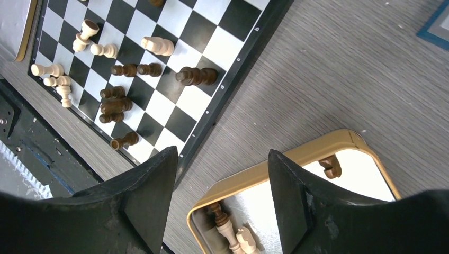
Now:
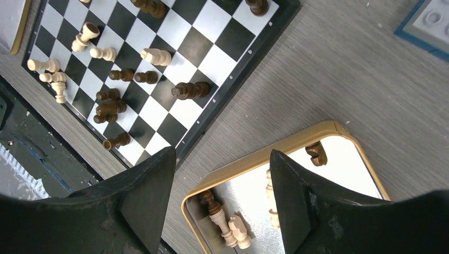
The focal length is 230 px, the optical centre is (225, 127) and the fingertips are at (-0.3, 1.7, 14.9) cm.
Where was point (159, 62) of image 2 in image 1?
[161, 51]
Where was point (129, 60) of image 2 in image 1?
[132, 55]
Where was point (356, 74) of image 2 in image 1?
[373, 79]
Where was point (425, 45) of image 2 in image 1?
out of view
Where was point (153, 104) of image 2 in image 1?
[159, 98]
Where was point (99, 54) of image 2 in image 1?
[100, 50]
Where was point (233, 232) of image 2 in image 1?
[241, 245]
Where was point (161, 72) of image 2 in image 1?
[164, 63]
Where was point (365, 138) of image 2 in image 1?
[383, 149]
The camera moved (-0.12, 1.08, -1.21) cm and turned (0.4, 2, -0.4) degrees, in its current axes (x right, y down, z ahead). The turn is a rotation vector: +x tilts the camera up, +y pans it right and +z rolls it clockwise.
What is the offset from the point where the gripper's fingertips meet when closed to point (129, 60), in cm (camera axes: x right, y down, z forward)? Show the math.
Same point in image 1: (132, 55)
Lens distortion: small
Without the rotation = (132, 55) rotated by (-0.4, -2, 0.4) degrees = (123, 55)
Disparity in x = 123 - 129 = -6 px, too small to triangulate
Depth ≈ 27.5 cm
Right of the camera ≈ -11.6 cm
Down from the camera ≈ -8.2 cm
From the fingertips = (right, down, depth) - fingertips = (-11.6, -8.2, 27.5) - (-0.3, 1.7, 14.9) = (-11.3, -9.9, 12.6) cm
Between the fingers? no
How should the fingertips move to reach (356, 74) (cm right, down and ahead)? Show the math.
Same point in image 1: (373, 79)
Lens distortion: small
Without the rotation = (373, 79) rotated by (-0.4, -2, 0.4) degrees = (362, 83)
Disparity in y = 83 - 74 = 9 px, too small to triangulate
Depth ≈ 21.7 cm
Right of the camera = (x - centre x) * depth / focal length = (356 - 225) * 21.7 / 230 = 12.4 cm
Down from the camera = (y - centre y) * depth / focal length = (74 - 127) * 21.7 / 230 = -5.0 cm
From the fingertips = (right, down, depth) - fingertips = (12.4, -5.0, 21.7) - (-0.3, 1.7, 14.9) = (12.7, -6.7, 6.8) cm
Between the fingers? no
